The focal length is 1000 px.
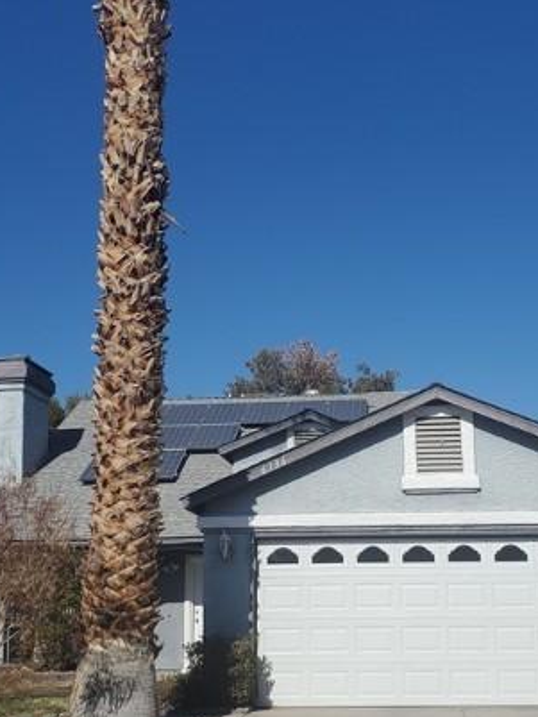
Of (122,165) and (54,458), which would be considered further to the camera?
(54,458)

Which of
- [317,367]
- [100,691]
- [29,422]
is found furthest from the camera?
[317,367]

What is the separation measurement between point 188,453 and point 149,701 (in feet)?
33.4

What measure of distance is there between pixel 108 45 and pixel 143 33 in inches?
19.1

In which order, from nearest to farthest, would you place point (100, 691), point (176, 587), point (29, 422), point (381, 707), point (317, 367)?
point (100, 691)
point (381, 707)
point (176, 587)
point (29, 422)
point (317, 367)

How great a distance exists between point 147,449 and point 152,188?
3005 mm

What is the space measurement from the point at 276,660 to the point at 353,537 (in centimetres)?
196

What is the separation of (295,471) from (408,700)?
346cm

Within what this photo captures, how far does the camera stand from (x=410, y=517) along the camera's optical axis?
1356 centimetres

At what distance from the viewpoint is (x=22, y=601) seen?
11.0 meters

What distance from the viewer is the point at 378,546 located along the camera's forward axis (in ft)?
44.8

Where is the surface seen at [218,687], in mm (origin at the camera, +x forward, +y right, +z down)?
(12912, -647, 4293)

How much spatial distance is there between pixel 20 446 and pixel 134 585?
10.9 meters

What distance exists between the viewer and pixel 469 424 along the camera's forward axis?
13.9 metres

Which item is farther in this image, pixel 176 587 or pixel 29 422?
pixel 29 422

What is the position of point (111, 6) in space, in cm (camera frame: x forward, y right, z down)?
(1206, -183, -413)

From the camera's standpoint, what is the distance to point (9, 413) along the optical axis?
21348 mm

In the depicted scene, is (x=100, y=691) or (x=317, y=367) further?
(x=317, y=367)

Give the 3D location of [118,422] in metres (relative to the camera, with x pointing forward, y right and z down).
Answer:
(11.22, -1.66, 0.73)

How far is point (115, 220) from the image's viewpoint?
11582 mm

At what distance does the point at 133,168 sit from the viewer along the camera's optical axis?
38.0 feet

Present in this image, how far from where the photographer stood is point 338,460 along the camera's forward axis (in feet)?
46.1

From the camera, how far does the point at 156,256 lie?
38.1 ft
